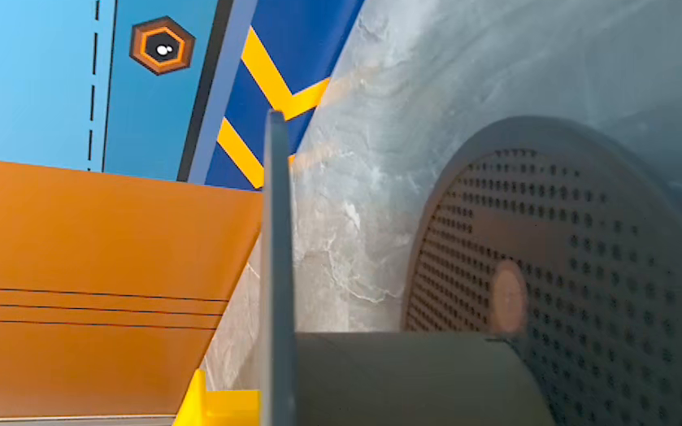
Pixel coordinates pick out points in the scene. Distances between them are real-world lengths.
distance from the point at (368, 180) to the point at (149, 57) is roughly 7 inches
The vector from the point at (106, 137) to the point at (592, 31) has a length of 14 inches.
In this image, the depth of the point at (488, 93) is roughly 9 inches.
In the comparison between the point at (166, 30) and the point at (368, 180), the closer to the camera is the point at (368, 180).
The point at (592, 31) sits 7 inches from the camera.
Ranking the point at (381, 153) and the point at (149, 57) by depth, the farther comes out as the point at (149, 57).
